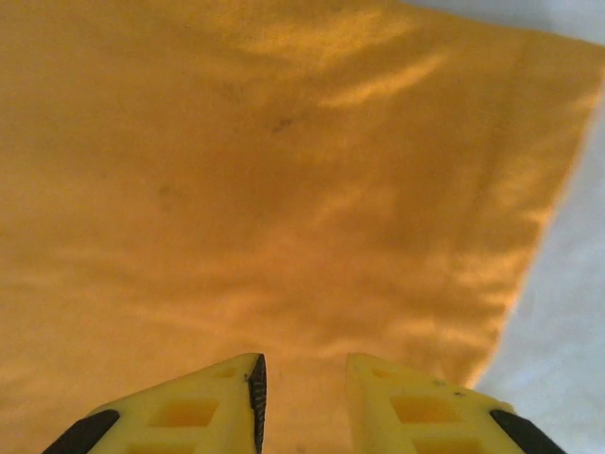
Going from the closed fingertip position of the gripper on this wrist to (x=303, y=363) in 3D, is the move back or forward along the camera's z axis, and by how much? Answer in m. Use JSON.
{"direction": "forward", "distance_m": 0.045}

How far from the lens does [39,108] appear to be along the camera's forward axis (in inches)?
4.40

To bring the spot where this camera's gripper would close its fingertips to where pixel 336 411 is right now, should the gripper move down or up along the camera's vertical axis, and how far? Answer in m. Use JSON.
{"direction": "down", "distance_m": 0.035}

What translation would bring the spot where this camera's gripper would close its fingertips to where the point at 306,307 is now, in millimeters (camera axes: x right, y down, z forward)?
(1, -8, 38)

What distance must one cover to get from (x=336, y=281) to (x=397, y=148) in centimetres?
4.8

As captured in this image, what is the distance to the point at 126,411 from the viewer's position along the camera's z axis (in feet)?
0.209

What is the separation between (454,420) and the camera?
0.064 metres

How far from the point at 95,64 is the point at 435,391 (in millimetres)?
122

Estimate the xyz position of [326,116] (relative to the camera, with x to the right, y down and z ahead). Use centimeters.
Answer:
(0.7, -3.4, 11.1)

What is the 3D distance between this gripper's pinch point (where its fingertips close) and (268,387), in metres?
0.056

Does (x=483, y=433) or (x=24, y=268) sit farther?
(x=24, y=268)

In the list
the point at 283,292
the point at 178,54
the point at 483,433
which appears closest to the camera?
the point at 483,433

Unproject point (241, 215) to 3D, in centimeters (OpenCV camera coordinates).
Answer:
(-2.0, -0.5, 12.0)

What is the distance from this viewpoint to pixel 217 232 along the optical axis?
0.402ft

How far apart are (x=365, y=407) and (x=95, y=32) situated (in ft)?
0.393

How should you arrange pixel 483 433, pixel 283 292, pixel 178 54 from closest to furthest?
pixel 483 433 < pixel 178 54 < pixel 283 292

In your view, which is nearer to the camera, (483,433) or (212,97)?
(483,433)

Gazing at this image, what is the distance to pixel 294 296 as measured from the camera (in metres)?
0.129

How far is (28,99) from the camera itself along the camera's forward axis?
0.364 ft

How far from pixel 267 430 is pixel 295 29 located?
144mm

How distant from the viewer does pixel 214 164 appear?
4.56 inches

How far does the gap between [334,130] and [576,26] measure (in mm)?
72

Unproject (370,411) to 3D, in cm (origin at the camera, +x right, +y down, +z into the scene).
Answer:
(1.2, 3.2, 6.5)

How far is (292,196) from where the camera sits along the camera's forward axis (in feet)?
0.387

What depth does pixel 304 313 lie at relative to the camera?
13.1 centimetres

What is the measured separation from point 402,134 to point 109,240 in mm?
102
